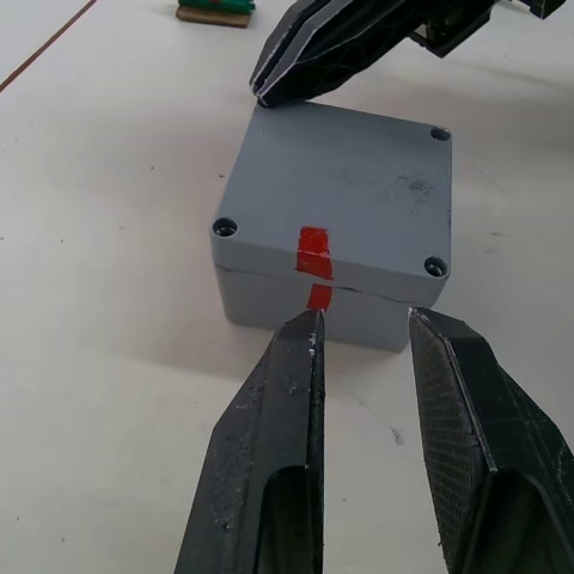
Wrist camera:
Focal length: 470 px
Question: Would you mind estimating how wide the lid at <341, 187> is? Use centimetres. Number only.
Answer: 7.5

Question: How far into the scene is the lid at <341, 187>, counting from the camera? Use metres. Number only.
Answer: 0.158

